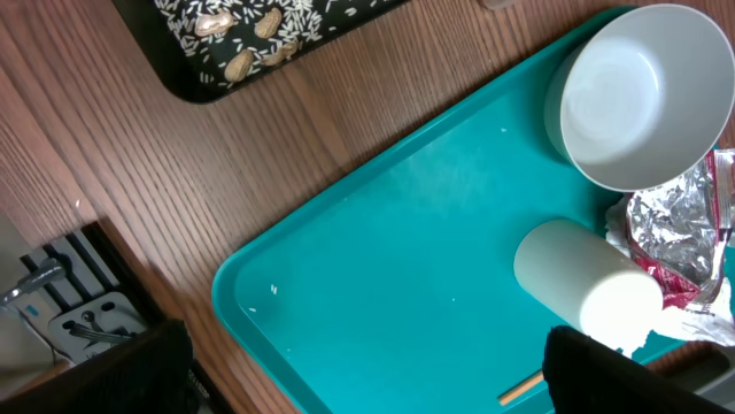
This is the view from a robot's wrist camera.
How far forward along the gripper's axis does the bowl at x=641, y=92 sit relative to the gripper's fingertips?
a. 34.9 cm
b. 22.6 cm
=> b.
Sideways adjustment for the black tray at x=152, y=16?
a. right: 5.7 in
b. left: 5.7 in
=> b.
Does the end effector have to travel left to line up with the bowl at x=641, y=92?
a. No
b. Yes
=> a.
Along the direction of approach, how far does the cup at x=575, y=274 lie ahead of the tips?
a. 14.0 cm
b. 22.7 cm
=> a.
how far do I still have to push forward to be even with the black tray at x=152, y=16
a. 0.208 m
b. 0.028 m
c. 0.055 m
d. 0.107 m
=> a.
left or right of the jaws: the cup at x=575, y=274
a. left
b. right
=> b.
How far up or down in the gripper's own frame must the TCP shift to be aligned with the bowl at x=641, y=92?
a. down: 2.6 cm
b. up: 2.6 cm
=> b.
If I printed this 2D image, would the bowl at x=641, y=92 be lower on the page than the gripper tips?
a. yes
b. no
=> b.
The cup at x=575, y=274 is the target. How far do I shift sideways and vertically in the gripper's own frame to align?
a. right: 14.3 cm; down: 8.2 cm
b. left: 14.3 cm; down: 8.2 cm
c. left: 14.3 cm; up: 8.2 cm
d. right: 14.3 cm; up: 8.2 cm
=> a.
